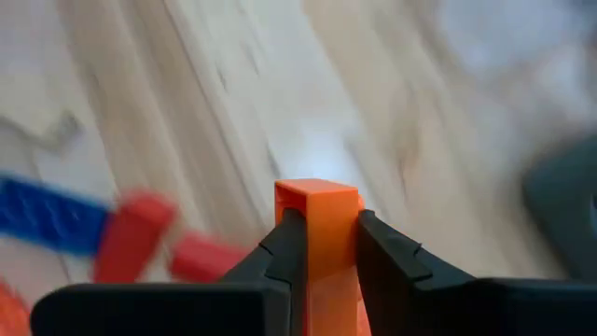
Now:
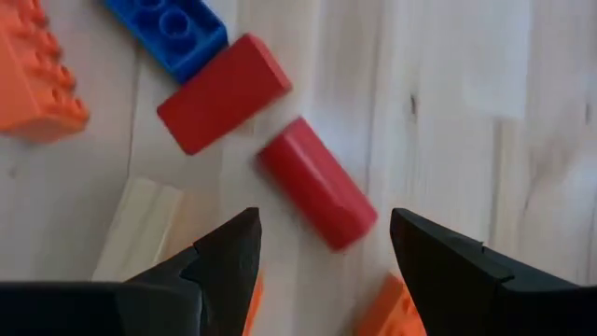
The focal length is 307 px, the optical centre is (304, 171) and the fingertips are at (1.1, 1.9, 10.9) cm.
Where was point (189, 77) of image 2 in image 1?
[97, 246]
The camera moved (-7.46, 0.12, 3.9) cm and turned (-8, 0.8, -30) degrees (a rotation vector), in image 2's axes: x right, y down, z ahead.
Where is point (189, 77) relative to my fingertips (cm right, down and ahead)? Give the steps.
Match in image 1: (97, 246)
Lens distortion: small
With the camera's turn undone = (97, 246) rotated by (8, -0.8, 30) degrees = (92, 90)
Shift in x = 92 - 189 = -97 px
Pixels from centre = 92 - 304 = -212 px
Depth = (focal length × move right - pixels from centre × move ahead) / shift = (307 × (-7.46) - (-212) × 3.9) / (-97) = (-2290.22 - (-826.8)) / (-97) = -1463.42 / (-97) = 15.1 cm
Right of the camera = (x - centre x) × depth / focal length = (189 - 304) × 15.1 / 307 = -5.7 cm
Down from the camera = (y - centre y) × depth / focal length = (77 - 171) × 15.1 / 307 = -4.6 cm
Offset = (right, down, depth) - fingertips = (-5.7, -4.6, 15.1) - (1.1, 1.9, 10.9) = (-6.8, -6.5, 4.2) cm
Between the fingers? no
